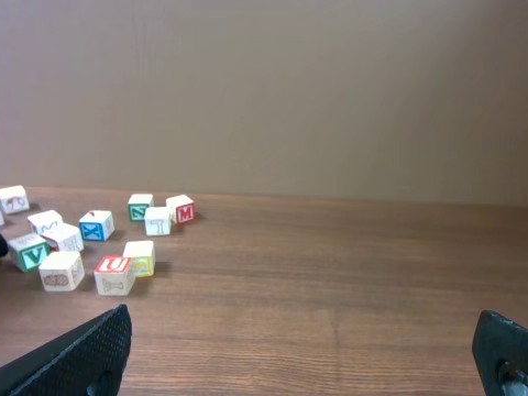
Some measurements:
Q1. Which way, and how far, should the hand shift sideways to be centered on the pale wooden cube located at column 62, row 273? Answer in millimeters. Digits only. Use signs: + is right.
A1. -252

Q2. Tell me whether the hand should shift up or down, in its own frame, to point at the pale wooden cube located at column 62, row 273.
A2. down

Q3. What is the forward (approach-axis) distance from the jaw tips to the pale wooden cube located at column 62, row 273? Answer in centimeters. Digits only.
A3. 22.9

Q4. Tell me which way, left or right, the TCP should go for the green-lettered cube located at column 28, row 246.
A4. left

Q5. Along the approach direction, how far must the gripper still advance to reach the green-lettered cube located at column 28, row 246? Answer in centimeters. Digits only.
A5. 26.3

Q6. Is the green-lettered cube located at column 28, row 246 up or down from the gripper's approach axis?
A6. down

